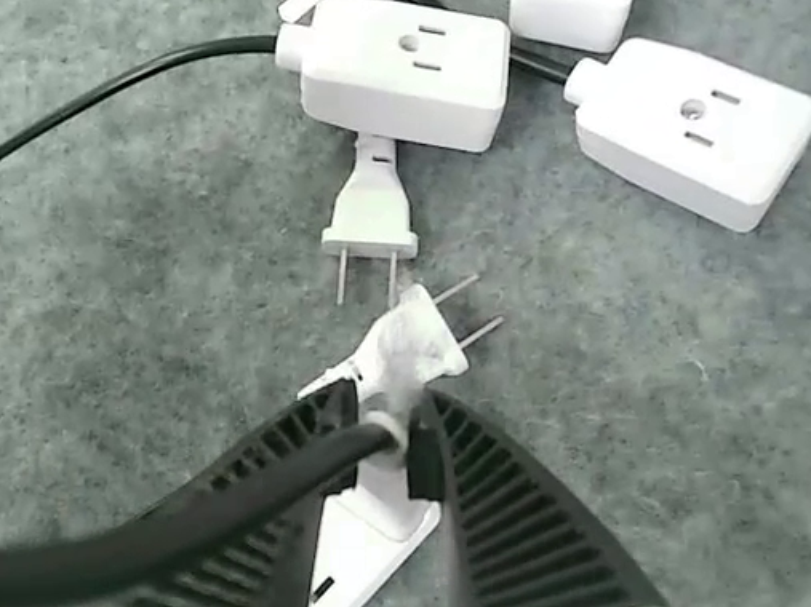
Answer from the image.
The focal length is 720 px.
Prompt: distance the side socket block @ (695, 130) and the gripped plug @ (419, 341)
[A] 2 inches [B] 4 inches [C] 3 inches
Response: [C] 3 inches

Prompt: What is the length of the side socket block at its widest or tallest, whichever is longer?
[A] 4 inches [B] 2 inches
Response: [B] 2 inches

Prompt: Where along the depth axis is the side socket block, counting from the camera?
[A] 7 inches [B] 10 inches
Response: [A] 7 inches

